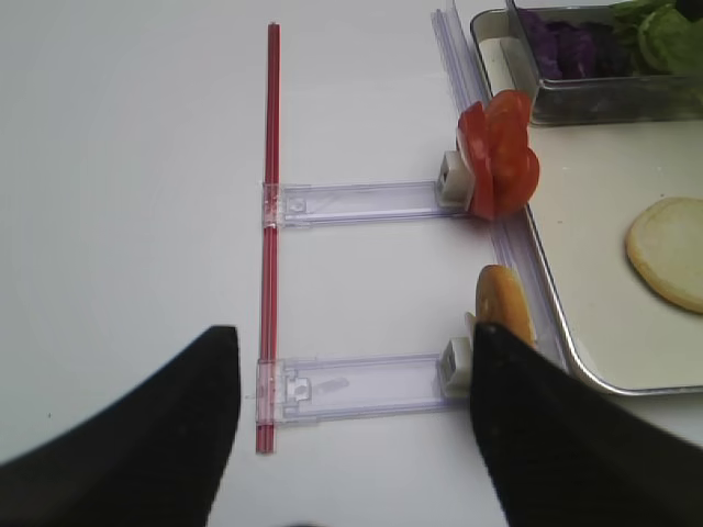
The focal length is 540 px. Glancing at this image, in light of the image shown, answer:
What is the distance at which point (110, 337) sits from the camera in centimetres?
34.9

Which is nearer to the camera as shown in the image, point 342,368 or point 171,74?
point 342,368

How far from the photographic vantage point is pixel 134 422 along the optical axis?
7.7 cm

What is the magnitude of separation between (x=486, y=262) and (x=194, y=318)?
204 millimetres

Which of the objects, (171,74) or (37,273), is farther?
(171,74)

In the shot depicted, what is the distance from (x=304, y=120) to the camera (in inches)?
18.16

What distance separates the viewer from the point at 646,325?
0.351 m

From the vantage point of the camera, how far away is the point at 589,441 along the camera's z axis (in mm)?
72

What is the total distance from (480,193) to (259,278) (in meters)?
0.161

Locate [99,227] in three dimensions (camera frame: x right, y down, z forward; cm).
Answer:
(-18.6, -0.8, 39.7)

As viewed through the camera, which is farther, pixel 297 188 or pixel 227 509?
pixel 297 188

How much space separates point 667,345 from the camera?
13.52 inches

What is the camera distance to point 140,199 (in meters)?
0.412

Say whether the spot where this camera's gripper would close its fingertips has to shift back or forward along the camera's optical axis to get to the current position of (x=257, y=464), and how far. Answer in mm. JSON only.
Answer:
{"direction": "forward", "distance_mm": 184}

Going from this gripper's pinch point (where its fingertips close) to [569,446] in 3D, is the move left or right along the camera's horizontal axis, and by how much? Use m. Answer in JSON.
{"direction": "right", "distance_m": 0.029}

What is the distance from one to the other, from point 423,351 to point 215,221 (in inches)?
7.04

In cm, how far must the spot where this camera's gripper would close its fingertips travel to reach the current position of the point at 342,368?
22.3

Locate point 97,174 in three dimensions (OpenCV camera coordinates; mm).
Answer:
(-201, -51, 426)

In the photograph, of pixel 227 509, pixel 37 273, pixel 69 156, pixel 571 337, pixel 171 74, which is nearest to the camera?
pixel 227 509

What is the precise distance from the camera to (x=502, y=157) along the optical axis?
13.79 inches

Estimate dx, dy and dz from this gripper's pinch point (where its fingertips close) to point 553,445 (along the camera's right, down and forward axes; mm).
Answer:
(29, 3, -41)

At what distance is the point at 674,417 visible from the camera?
322 mm

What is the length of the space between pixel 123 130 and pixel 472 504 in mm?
382

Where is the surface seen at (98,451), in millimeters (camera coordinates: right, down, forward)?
(-32, 27, 68)

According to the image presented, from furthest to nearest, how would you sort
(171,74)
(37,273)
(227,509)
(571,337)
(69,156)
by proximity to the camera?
(171,74) > (69,156) > (37,273) > (571,337) > (227,509)

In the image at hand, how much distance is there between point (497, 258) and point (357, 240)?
10.1cm
